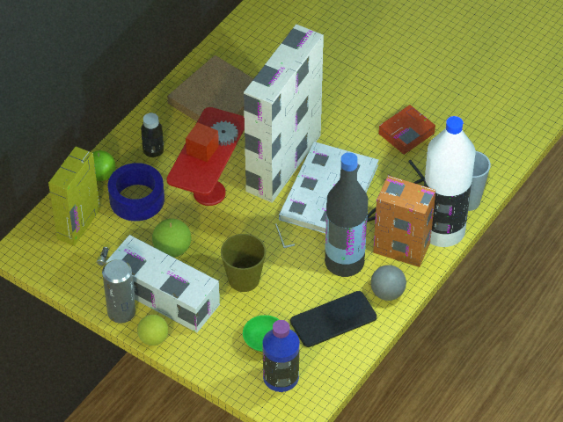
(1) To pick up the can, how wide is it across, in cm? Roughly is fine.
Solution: 5
